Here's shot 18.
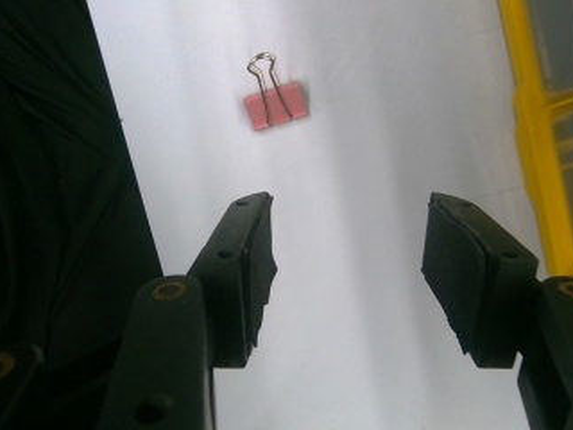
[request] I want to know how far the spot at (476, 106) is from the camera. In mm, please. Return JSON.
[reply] {"value_mm": 280}
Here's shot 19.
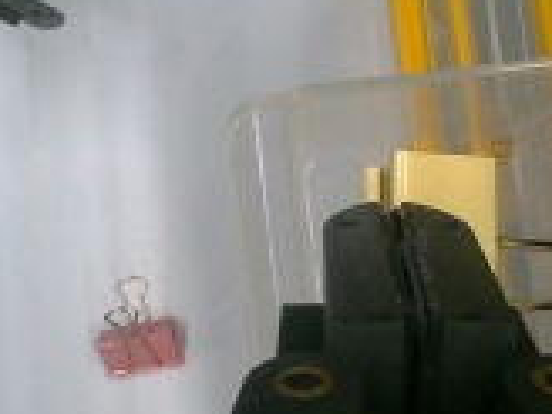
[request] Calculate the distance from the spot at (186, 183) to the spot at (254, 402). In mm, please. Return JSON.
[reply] {"value_mm": 366}
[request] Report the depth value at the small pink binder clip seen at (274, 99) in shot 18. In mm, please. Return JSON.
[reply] {"value_mm": 279}
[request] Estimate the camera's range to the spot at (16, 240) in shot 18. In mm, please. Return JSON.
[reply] {"value_mm": 363}
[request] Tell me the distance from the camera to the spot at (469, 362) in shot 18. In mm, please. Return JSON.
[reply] {"value_mm": 299}
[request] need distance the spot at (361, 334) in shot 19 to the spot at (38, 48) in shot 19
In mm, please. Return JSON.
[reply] {"value_mm": 398}
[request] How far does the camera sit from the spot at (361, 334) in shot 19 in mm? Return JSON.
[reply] {"value_mm": 84}
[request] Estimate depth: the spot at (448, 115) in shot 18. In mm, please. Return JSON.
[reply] {"value_mm": 283}
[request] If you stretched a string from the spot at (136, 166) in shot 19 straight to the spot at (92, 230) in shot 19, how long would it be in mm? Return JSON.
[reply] {"value_mm": 45}
